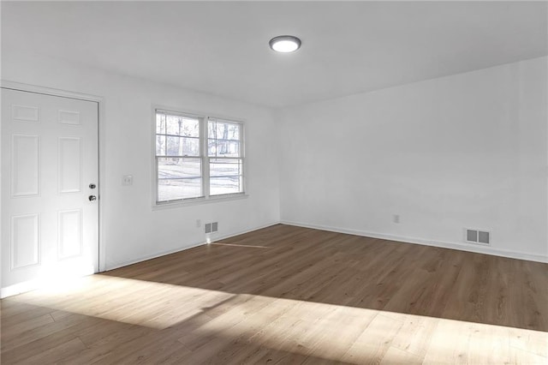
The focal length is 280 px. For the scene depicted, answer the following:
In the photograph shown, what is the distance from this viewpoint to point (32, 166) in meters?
3.07

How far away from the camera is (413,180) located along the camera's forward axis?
15.3ft

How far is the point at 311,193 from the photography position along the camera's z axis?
5902 mm

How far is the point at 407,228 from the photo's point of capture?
4.74 metres

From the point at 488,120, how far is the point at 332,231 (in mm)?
3030

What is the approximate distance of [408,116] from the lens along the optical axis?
15.3 ft

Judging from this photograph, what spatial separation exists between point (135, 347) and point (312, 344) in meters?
1.29

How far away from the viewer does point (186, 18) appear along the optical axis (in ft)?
8.12

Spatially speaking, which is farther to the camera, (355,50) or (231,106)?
(231,106)

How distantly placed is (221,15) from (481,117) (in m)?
3.78

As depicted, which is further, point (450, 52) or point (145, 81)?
point (145, 81)

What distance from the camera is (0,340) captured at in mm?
2162

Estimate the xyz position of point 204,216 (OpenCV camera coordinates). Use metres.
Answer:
(-1.19, 0.58, 4.86)

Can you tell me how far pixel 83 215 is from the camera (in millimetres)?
3484

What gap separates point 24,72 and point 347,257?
4.40m

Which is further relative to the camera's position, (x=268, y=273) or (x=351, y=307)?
(x=268, y=273)

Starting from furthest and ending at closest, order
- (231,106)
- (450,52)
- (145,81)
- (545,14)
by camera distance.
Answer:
1. (231,106)
2. (145,81)
3. (450,52)
4. (545,14)

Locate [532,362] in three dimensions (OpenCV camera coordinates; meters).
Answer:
(1.68, 1.17, 1.85)

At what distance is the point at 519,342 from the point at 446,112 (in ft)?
10.7

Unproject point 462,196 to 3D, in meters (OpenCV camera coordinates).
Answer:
(2.80, 0.21, 4.23)

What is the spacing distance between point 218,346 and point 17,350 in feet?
4.71

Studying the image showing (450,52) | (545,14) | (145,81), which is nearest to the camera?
(545,14)

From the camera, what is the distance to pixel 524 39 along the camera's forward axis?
10.00 feet
